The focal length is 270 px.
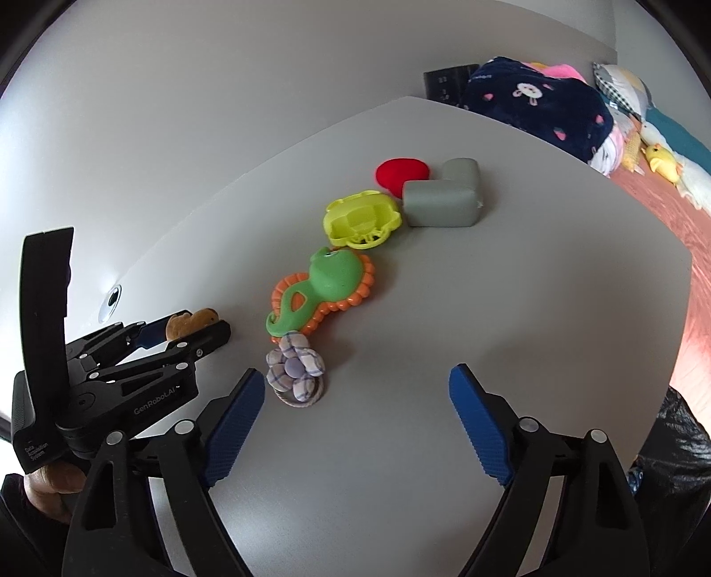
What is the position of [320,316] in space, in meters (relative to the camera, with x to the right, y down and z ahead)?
(-0.022, 0.011, 0.162)

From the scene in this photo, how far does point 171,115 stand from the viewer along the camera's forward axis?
0.21 metres

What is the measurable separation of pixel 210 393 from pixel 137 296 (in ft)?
0.64

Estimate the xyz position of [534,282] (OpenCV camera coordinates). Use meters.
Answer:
(0.118, -0.011, 0.153)

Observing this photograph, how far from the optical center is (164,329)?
6.77 inches

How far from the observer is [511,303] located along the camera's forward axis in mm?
150

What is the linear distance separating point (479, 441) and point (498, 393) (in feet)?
0.20

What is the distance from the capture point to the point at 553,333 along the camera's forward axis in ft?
0.44

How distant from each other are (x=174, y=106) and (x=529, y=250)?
0.39 metres

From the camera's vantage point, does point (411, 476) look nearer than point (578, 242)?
Yes

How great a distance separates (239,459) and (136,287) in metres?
0.27

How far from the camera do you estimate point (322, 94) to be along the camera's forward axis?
0.995 feet

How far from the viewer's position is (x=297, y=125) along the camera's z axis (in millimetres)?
321

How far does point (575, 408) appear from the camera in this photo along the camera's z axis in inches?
4.21

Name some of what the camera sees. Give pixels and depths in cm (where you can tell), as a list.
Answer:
- grey L-shaped block (444,199): 17.2 cm
- purple checked cloth flower (295,365): 15.0 cm
- yellow-green toy (362,217): 17.8 cm
- black bag (671,484)

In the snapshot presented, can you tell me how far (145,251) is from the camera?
297mm

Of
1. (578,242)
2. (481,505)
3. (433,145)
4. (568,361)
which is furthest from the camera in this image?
(433,145)

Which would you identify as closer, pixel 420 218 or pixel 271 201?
pixel 420 218
